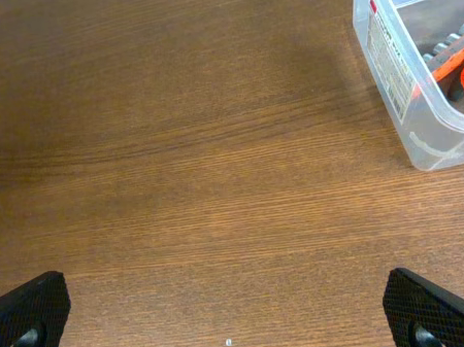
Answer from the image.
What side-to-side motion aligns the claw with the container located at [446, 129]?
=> right: 12.0 cm
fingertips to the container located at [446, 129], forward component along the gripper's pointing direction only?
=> roughly 10.2 cm
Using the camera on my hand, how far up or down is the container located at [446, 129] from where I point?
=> up: 1.2 cm
